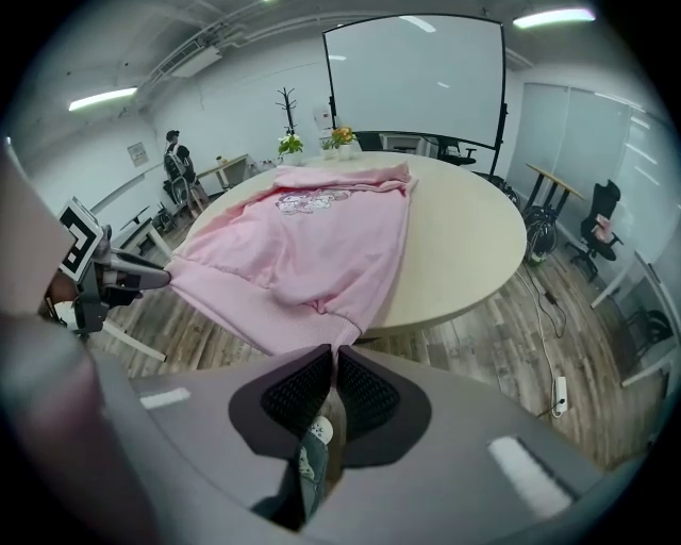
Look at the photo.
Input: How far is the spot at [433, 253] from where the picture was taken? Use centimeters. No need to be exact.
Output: 19 cm.
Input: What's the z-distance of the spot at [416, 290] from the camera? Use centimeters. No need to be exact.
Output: Roughly 16 cm from the viewpoint.
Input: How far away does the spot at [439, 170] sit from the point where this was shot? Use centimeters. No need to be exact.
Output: Close to 46 cm.
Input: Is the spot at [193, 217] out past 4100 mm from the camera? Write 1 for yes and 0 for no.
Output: 0
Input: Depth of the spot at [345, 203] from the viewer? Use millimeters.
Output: It's roughly 279 mm from the lens.
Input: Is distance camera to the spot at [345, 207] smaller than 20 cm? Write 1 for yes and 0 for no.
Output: 0
